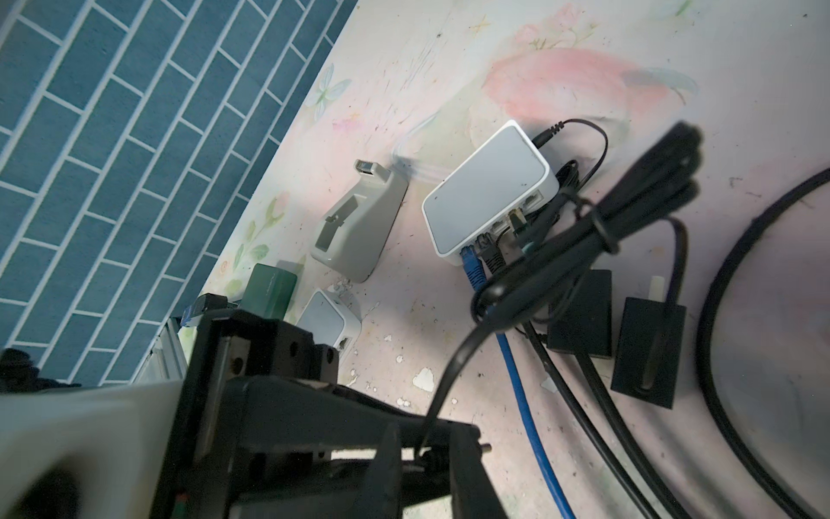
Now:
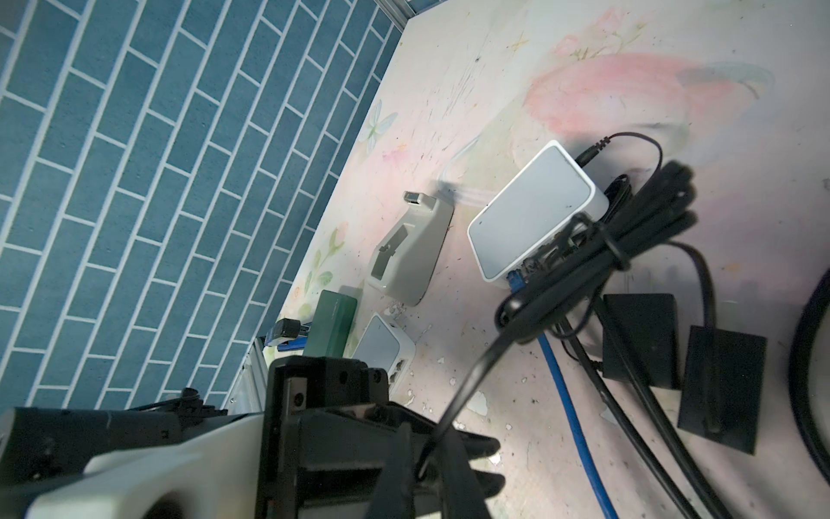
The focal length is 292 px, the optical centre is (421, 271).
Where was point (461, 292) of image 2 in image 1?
[412, 269]
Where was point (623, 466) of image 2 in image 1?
[559, 431]
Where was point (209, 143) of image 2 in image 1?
[112, 76]
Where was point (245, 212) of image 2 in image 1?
[160, 168]
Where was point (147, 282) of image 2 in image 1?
[13, 242]
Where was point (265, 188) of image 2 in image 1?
[188, 144]
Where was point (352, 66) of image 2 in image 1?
[302, 21]
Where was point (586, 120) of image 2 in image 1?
[541, 107]
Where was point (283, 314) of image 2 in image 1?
[206, 290]
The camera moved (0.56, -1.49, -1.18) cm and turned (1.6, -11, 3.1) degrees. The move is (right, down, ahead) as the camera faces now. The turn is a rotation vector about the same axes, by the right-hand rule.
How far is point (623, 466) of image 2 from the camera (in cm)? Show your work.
In image 1: (559, 431)
Lens distortion: small, but non-square pixels can throw off triangulation
Depth by eye ~ 17.6 cm
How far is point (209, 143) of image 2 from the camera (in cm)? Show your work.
In image 1: (112, 76)
Lens distortion: small, but non-square pixels can throw off triangulation
Depth by eye ~ 51.4 cm
